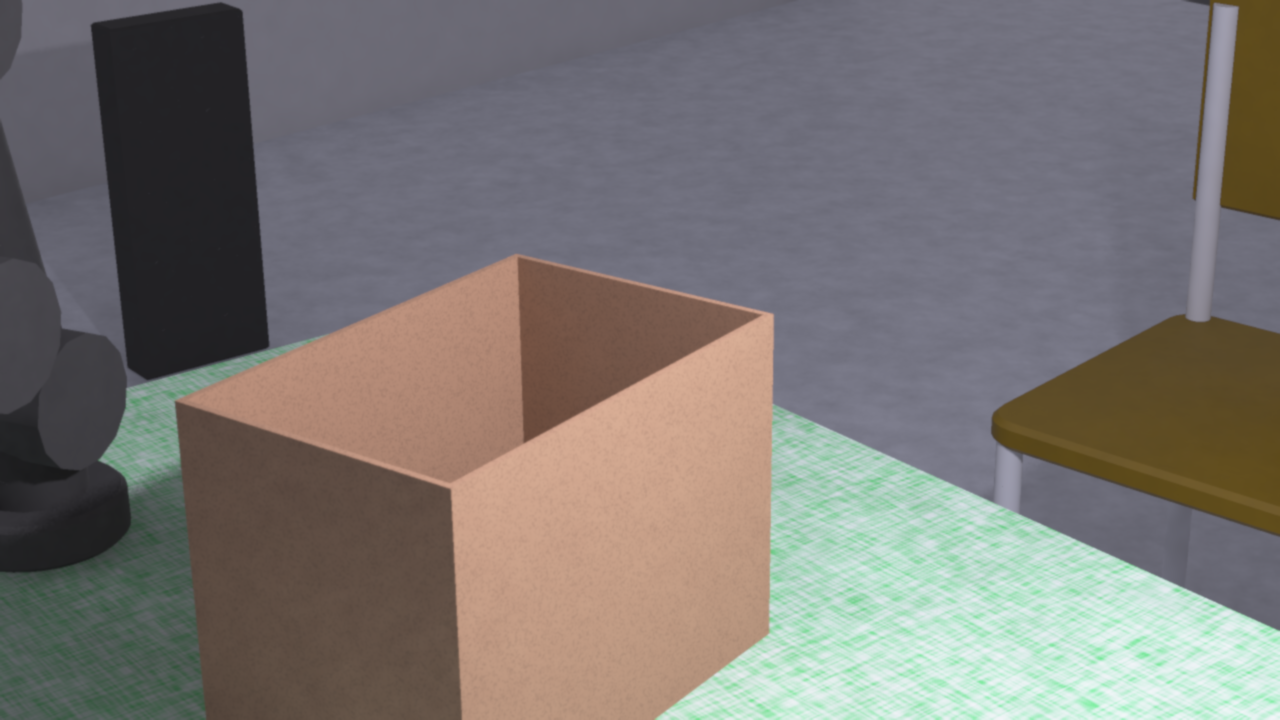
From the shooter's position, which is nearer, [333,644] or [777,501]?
[333,644]

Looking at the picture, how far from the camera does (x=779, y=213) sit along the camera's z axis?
4288 mm

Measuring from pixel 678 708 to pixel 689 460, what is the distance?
0.517ft

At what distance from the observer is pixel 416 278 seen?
3.95m

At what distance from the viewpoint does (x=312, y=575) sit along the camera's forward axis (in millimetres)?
1150

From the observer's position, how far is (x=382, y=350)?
1.30 metres

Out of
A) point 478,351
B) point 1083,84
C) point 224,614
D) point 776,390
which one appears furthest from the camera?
point 1083,84

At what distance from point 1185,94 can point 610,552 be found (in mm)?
4202

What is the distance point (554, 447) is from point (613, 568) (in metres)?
0.11

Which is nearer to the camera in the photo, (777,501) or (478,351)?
(478,351)

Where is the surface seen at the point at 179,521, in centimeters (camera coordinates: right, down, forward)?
(-33.2, 11.6, 153.3)

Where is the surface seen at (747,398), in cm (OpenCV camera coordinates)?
(6.5, 2.3, 128.6)

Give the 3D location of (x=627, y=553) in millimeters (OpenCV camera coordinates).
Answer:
(-7, 110, 1212)

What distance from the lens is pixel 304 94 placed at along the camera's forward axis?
15.985 ft

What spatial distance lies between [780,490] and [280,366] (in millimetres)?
470

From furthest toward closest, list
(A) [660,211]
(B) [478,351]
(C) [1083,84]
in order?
(C) [1083,84] > (A) [660,211] > (B) [478,351]

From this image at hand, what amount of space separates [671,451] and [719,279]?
2709 millimetres

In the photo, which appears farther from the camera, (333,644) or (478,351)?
(478,351)

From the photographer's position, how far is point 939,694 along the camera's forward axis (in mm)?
1300

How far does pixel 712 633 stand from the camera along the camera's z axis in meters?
1.31

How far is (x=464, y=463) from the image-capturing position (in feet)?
4.57

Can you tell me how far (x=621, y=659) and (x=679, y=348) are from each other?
8.34 inches

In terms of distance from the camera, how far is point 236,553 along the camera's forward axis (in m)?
1.18
